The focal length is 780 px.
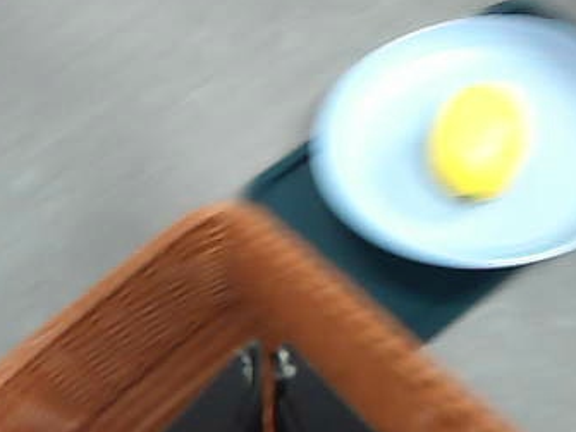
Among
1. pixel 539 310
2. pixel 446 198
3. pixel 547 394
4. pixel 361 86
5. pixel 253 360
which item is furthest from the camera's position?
pixel 361 86

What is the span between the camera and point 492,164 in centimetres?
47.5

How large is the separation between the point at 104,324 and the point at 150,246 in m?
0.046

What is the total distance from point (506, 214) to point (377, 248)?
8.3cm

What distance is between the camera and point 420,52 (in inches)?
22.18

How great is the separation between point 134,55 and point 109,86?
38 mm

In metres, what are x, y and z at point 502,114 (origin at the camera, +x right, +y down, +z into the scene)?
(0.132, -0.062, 0.483)

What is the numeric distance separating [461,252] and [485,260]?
16mm

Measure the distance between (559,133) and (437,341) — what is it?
0.170 meters

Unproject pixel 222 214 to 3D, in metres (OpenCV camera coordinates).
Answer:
(-0.033, -0.001, 0.397)

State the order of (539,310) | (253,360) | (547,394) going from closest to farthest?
(253,360) < (547,394) < (539,310)

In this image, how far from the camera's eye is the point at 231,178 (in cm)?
54.7

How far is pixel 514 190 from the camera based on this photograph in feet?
1.658

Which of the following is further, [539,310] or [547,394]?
[539,310]

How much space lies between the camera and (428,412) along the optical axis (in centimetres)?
35.2

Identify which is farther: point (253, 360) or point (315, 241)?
point (315, 241)

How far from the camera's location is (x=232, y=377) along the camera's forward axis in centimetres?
11.6

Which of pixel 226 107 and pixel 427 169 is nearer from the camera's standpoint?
pixel 427 169

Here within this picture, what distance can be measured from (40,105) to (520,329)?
0.389 m

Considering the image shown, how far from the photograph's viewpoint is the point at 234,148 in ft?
1.847

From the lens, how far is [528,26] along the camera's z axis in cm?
55.7

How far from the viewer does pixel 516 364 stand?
0.455 meters

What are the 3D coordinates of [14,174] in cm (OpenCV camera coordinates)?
(-19.9, -3.0, 56.3)
